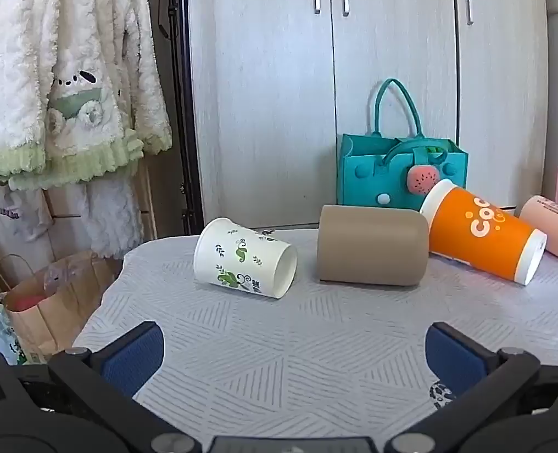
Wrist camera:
Can you tell how far the point at (28, 124) is from the camera? Tell me briefly.
From the viewpoint of this photo, the point at (28, 124) is 52 cm away.
Can you tell how far the point at (268, 286) is from the camera? Tell me briefly.
From the viewpoint of this photo, the point at (268, 286) is 36 cm away.
Can you tell how far the point at (316, 102) is from the camera? Tell me briefly.
From the viewpoint of this photo, the point at (316, 102) is 99 cm away.
Can you tell how far the point at (239, 320) is from the camera? Tell me briefly.
From the viewpoint of this photo, the point at (239, 320) is 35 cm away.
Can you tell how far the point at (176, 203) is from the camera? Tell me briefly.
From the viewpoint of this photo, the point at (176, 203) is 132 cm away.
Can you tell how far the point at (158, 38) is from the camera? Tell me briefly.
From the viewpoint of this photo, the point at (158, 38) is 113 cm away.
How far does the camera sit from the point at (11, 92)? Tell me briefly.
The distance from the camera to the point at (11, 92) is 50 cm.
